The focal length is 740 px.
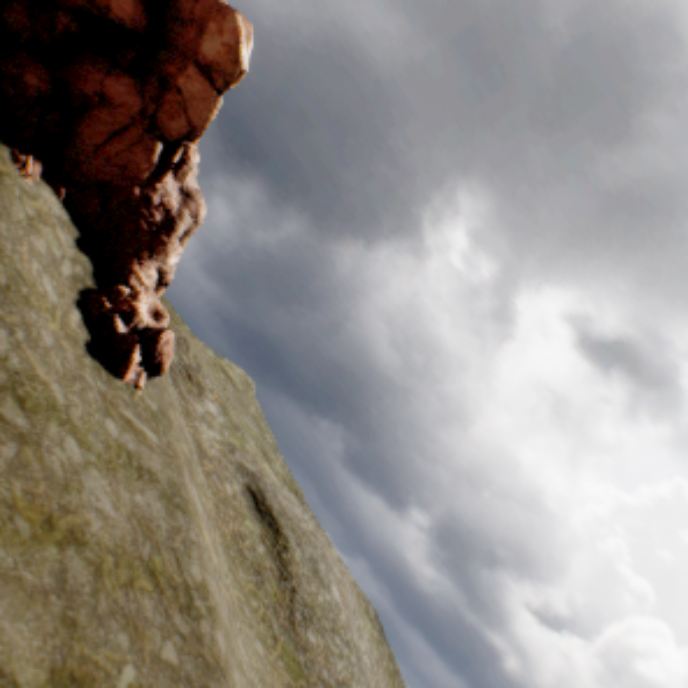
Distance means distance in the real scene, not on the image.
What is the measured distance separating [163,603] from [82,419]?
4821 millimetres

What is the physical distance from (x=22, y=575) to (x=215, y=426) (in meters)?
35.0

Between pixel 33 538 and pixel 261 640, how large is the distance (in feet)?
69.0

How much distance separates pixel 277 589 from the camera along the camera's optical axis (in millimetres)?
39365

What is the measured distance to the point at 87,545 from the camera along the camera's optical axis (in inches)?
656

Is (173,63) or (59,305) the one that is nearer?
(59,305)

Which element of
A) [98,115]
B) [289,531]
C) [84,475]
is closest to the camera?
[84,475]

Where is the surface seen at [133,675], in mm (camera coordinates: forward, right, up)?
(15770, -4140, -6668)

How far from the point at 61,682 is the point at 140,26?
18285 millimetres

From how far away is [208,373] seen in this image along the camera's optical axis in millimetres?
56842

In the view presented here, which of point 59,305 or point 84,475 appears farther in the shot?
point 59,305

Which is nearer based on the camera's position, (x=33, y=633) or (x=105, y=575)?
(x=33, y=633)

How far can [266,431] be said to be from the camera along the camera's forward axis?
253ft

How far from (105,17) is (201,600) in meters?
16.9

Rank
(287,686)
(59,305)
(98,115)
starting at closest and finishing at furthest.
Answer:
(59,305), (98,115), (287,686)

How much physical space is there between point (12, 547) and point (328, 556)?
38.0m

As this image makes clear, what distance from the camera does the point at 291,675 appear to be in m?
34.5

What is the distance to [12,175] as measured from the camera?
21.0 meters

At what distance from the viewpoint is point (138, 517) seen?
19165 millimetres

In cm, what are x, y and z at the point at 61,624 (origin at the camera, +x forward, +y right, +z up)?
(1472, -516, -521)

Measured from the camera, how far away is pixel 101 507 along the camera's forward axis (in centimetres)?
1784

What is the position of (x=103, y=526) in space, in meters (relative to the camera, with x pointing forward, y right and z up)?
(17.55, -5.28, -4.08)

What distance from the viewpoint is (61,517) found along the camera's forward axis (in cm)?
1633
